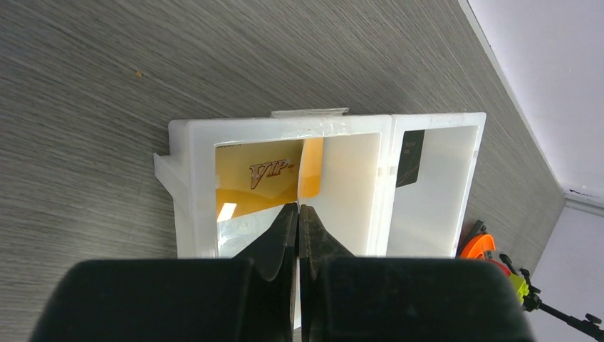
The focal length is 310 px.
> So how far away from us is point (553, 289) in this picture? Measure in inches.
31.5 inches
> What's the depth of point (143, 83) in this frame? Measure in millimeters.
172 millimeters
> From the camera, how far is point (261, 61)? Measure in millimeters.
209 millimeters
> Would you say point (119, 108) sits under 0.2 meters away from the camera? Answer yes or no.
yes
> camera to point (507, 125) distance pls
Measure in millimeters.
470 millimeters
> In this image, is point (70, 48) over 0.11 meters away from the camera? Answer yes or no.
yes
